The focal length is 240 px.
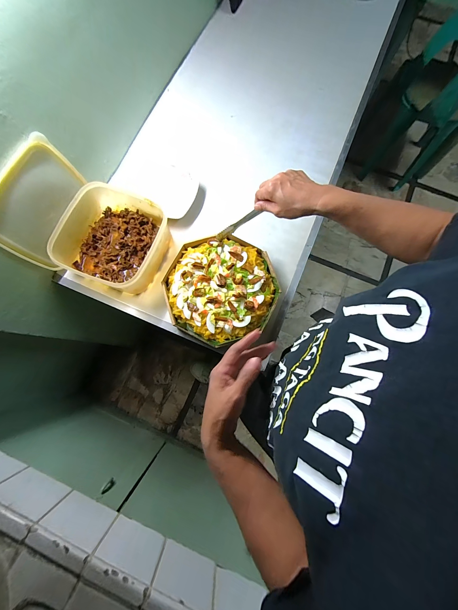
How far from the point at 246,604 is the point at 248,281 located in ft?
2.042

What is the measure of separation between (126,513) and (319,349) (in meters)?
0.694

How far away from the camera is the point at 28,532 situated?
40.1 cm

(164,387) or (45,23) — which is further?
(164,387)

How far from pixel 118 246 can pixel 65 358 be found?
769 millimetres

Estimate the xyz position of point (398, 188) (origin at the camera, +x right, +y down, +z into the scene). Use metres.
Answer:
(1.015, -0.700, 1.447)

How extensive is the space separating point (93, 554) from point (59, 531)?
0.071 meters

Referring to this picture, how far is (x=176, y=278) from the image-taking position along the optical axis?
1.812ft

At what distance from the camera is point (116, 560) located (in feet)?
1.356

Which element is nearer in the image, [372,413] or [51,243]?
[372,413]

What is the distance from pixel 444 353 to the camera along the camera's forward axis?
16.3cm

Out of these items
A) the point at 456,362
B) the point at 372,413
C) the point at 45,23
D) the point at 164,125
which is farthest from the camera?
the point at 164,125

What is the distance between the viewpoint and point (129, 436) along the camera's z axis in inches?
42.03

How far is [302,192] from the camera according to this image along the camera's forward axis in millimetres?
379

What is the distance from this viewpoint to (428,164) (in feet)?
4.418

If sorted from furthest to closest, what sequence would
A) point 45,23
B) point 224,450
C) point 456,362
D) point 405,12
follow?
1. point 405,12
2. point 45,23
3. point 224,450
4. point 456,362

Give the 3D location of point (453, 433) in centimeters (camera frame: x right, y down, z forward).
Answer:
(13.0, 7.4, 14.0)

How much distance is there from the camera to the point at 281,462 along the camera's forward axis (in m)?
0.213

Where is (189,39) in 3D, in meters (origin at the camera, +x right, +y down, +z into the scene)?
(-0.123, -0.829, 0.753)

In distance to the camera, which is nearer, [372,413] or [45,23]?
[372,413]

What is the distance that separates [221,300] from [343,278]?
1.061 metres

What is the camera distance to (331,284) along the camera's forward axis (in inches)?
53.36

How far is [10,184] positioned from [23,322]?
12.01 inches
